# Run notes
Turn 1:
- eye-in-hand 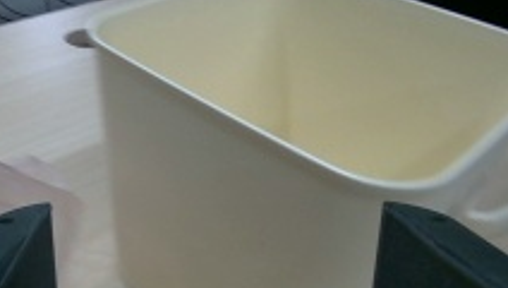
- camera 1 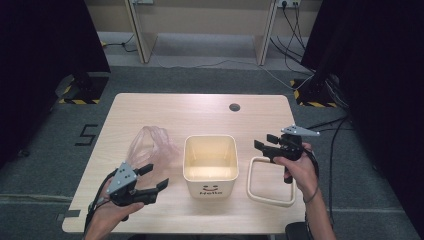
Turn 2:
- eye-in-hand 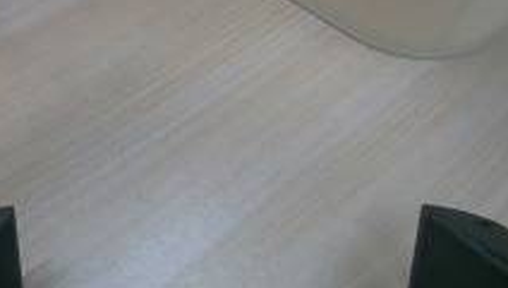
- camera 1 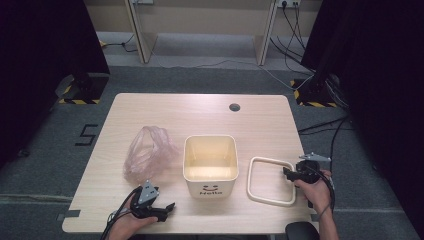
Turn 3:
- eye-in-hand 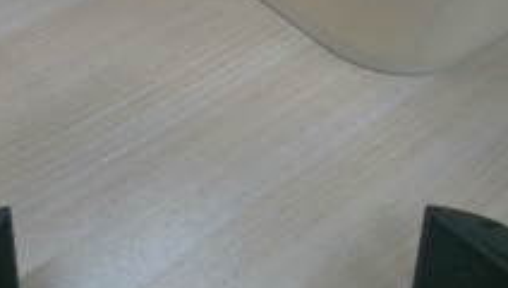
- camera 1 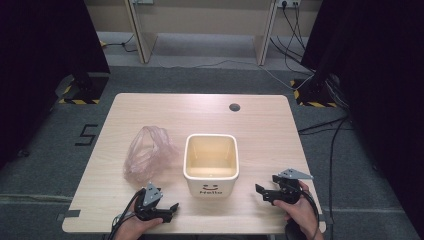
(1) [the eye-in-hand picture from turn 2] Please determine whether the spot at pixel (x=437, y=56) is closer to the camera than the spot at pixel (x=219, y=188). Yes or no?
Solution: No
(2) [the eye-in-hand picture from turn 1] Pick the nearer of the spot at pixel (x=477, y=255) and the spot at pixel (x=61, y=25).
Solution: Of the spot at pixel (x=477, y=255) and the spot at pixel (x=61, y=25), the camera is closer to the spot at pixel (x=477, y=255).
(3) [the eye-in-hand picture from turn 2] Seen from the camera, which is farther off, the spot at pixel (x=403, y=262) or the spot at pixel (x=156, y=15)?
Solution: Of the spot at pixel (x=403, y=262) and the spot at pixel (x=156, y=15), the camera is farther from the spot at pixel (x=156, y=15).
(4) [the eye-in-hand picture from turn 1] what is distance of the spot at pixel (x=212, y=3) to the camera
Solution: The spot at pixel (x=212, y=3) appears at a camera distance of 27.3 cm.
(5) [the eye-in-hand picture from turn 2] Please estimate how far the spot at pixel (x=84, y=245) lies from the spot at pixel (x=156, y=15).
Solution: From the spot at pixel (x=84, y=245) to the spot at pixel (x=156, y=15) it is 7.2 cm.
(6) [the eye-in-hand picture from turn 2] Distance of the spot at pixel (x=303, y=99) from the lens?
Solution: Looking through the camera, the spot at pixel (x=303, y=99) is about 13.7 cm away.
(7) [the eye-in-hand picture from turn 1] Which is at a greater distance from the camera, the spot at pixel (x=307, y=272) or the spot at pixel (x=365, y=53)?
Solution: Depth comparison of the spot at pixel (x=307, y=272) and the spot at pixel (x=365, y=53): the farther is the spot at pixel (x=365, y=53).
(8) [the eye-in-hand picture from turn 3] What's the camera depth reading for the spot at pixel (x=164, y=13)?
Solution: Along the camera's viewing axis, the spot at pixel (x=164, y=13) is 15.1 cm out.
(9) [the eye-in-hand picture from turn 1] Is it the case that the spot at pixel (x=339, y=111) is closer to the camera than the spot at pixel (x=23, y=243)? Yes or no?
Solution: No
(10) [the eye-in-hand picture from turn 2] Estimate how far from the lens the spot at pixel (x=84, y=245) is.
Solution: The spot at pixel (x=84, y=245) sits 10.6 cm from the camera.
